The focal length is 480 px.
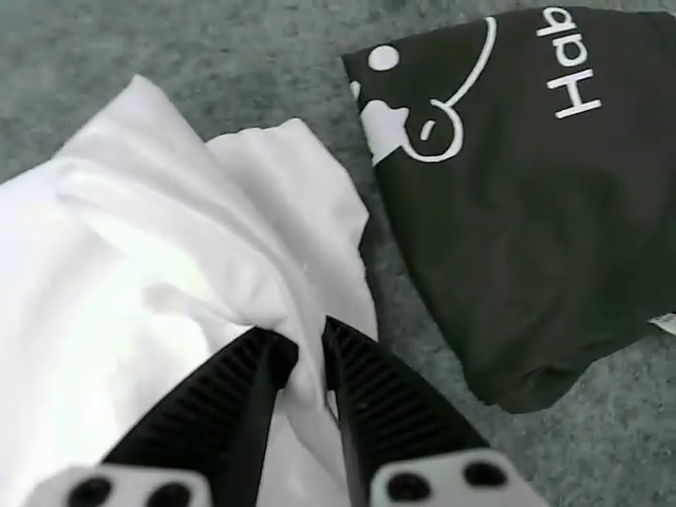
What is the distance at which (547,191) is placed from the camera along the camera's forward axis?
0.184 m

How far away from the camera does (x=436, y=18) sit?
22.0cm

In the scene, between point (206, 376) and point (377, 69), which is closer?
point (206, 376)

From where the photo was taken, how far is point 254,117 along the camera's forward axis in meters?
0.199

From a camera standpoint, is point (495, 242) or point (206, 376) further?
point (495, 242)

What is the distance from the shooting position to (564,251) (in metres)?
0.180

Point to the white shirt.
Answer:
(138, 265)

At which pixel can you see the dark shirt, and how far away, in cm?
(528, 190), 18.4 cm

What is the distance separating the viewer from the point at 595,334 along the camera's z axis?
0.176 m

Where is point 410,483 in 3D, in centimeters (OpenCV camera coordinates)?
(1.3, 3.6, 7.4)

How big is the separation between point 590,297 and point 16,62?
0.233 metres

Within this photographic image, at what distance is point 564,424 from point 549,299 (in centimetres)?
7.4

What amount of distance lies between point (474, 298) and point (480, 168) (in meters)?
0.050

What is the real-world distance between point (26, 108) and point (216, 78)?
0.071 metres

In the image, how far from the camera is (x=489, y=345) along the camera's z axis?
0.177 m

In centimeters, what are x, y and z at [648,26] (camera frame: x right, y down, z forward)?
(13.7, -9.4, 20.4)

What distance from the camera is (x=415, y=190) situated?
0.185 meters

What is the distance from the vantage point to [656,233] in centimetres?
18.2

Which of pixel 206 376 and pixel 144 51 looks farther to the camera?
pixel 144 51
